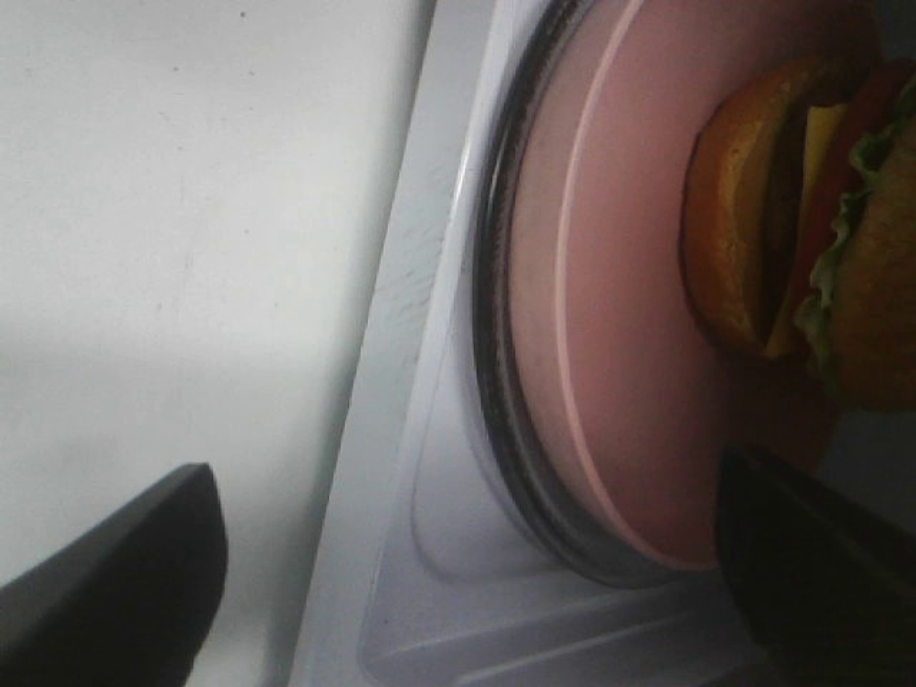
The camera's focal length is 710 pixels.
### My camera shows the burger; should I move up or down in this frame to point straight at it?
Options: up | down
up

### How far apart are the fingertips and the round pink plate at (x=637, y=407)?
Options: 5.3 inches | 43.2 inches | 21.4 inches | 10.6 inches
5.3 inches

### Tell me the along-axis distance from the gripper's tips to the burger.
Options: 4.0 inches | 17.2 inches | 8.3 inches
4.0 inches

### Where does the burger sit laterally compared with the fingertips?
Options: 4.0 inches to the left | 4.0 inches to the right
4.0 inches to the right

